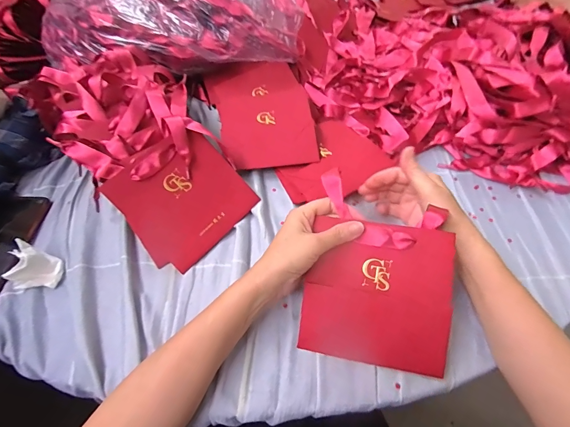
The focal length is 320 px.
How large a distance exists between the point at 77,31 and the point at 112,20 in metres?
0.091

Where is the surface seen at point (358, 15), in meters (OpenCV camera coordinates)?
(0.154, -0.419, 0.683)

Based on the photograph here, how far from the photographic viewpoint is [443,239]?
0.321 m

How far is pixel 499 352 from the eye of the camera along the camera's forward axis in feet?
1.044

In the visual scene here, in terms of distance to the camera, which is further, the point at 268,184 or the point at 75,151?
the point at 268,184

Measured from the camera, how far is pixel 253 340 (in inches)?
13.25

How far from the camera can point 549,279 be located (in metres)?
0.378

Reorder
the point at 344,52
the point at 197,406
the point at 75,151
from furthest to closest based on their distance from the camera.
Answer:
the point at 344,52 > the point at 75,151 > the point at 197,406

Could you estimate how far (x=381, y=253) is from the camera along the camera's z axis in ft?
1.079

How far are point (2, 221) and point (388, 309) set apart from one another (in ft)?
1.726

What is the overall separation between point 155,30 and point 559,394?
2.101 feet

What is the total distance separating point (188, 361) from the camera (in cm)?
27.9

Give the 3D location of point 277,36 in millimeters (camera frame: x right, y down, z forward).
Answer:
(-15, -320, 579)

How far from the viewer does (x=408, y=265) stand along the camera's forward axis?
323mm

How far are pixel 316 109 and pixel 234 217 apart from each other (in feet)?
0.804

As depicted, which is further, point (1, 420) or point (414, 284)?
point (1, 420)

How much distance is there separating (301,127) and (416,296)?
0.290 meters

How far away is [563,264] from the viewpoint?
39.2 centimetres

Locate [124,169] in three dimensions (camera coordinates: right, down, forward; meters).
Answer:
(-0.192, -0.053, 0.378)

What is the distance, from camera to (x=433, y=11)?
24.24 inches

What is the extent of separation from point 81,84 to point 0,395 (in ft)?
1.481

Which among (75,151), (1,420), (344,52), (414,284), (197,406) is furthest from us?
(344,52)

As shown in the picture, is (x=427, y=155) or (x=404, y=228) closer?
(x=404, y=228)
